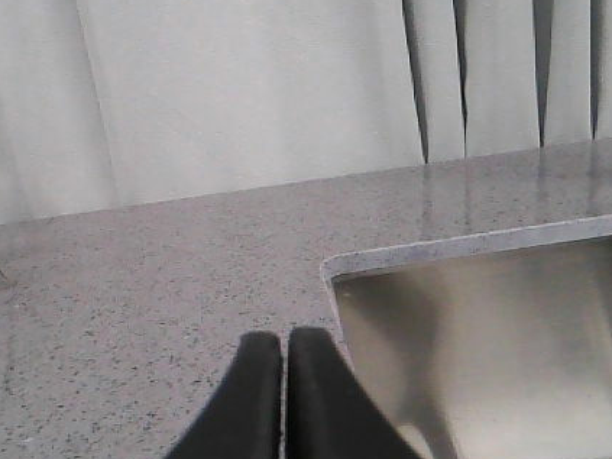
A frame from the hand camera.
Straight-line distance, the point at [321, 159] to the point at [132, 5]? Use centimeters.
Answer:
21 cm
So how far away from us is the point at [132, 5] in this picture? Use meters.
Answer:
0.56 m
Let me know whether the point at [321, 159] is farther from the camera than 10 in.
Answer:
Yes
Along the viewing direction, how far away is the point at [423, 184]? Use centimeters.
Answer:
59 cm
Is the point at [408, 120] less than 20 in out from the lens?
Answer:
No
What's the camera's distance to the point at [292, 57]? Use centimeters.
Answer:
60 cm
